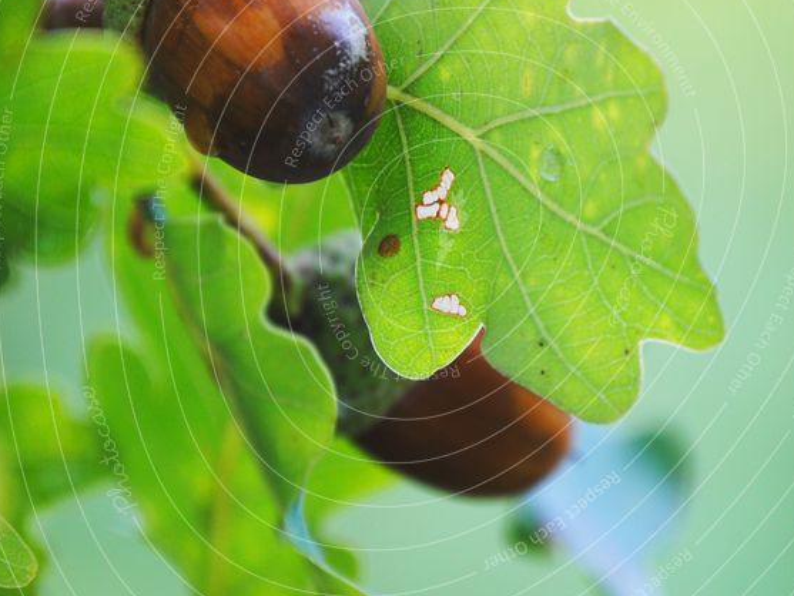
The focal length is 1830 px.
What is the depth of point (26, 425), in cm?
14.9
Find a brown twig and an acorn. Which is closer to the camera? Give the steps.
Brown twig: at (247, 233), depth ≈ 14.6 cm
Acorn: at (251, 34), depth ≈ 12.2 cm
Depths: 12.2 < 14.6
Closer to the camera: acorn
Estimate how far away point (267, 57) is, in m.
0.122
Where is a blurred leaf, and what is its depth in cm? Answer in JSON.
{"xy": [282, 454], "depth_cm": 14.9}
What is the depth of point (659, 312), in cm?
14.4
